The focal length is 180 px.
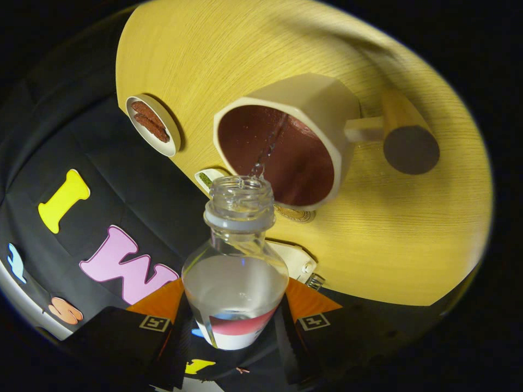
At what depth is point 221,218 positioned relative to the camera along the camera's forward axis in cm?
7.7

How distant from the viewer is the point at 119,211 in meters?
0.503

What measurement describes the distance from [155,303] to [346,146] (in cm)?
14.5

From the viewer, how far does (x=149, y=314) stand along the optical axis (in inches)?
2.37

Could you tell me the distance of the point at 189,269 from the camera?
3.37 inches

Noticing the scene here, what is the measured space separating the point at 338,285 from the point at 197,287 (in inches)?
26.53

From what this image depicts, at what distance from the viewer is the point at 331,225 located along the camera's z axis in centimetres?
29.8

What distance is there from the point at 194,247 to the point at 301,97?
680mm

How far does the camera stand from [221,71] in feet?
0.545

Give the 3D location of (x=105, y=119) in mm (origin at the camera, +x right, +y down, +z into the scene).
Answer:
(-673, -416, 487)

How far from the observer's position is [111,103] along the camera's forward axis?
50.2cm

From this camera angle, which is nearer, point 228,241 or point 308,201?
point 228,241

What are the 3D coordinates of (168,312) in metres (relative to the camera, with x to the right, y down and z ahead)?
(-0.048, 0.074, 0.067)

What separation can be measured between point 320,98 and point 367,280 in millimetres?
510

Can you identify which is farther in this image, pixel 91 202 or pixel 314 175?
pixel 91 202

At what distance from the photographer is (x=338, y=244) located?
0.330 metres

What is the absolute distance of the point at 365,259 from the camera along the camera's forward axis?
30.7 centimetres

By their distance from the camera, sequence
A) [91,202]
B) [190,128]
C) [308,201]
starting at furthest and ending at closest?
[91,202] → [190,128] → [308,201]

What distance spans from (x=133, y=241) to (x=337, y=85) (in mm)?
726

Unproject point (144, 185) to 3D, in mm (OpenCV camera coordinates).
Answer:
(-433, -49, 561)

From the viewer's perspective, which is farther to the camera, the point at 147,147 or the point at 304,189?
the point at 147,147

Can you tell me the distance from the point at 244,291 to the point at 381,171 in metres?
0.186

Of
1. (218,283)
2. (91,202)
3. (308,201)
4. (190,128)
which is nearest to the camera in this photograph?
(218,283)
